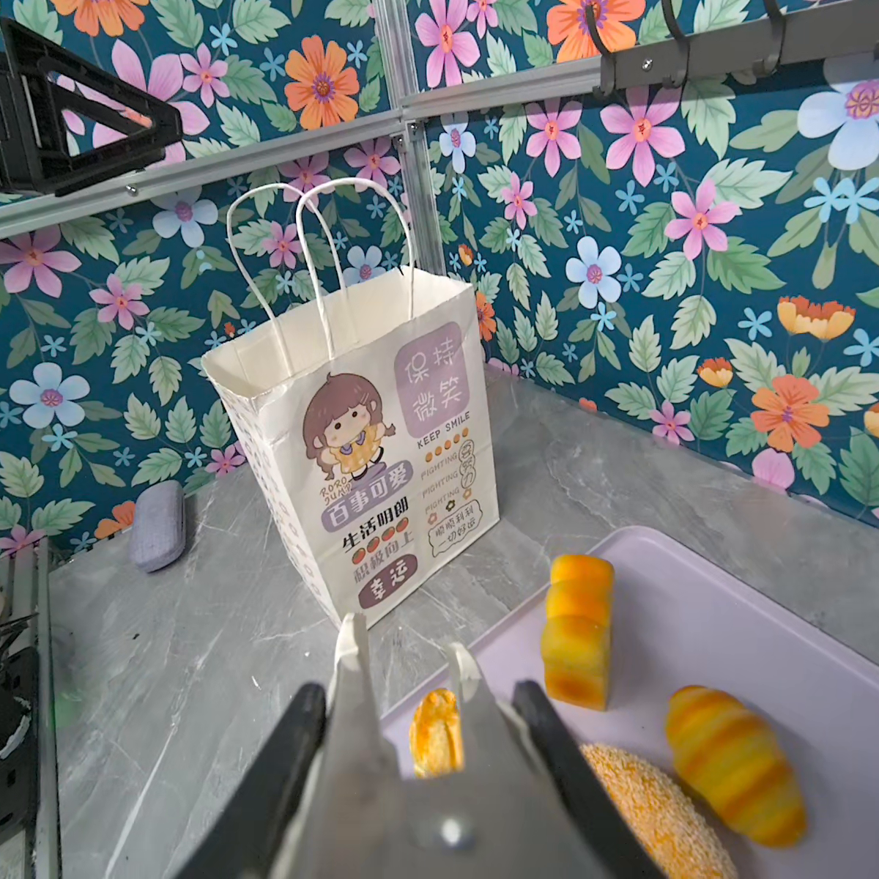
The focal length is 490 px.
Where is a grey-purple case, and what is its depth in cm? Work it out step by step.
Position in the image: (158, 526)
Endpoints: (131, 526), (186, 526)
Span in pixels = 186 - 131 = 55 px
Actual span: about 7.7 cm
Depth = focal length * actual span / span in pixels = 490 * 7.7 / 55 = 68.6 cm
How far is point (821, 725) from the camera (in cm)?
35.9
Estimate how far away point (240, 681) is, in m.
0.48
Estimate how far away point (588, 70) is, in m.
0.52
